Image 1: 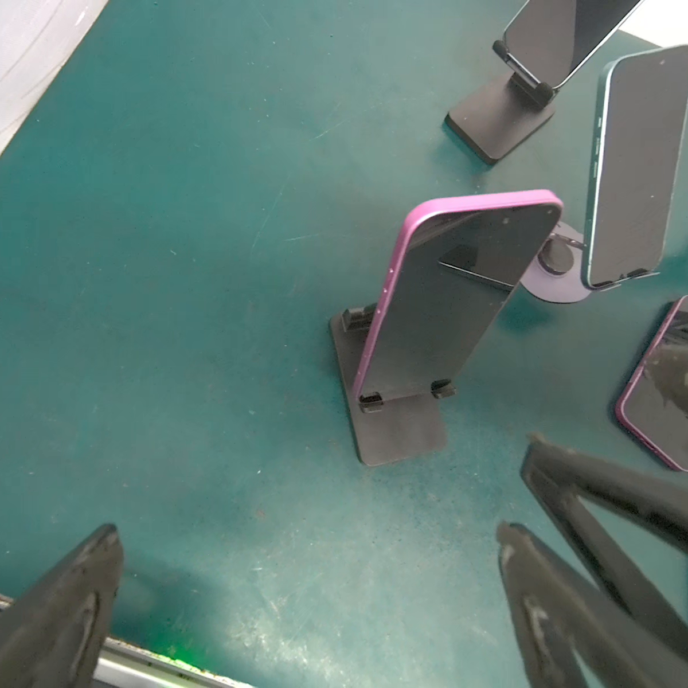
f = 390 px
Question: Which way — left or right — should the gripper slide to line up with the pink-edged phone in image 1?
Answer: right

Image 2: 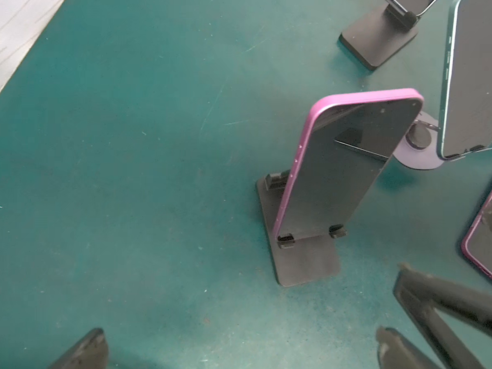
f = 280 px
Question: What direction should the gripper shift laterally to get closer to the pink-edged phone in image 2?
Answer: right

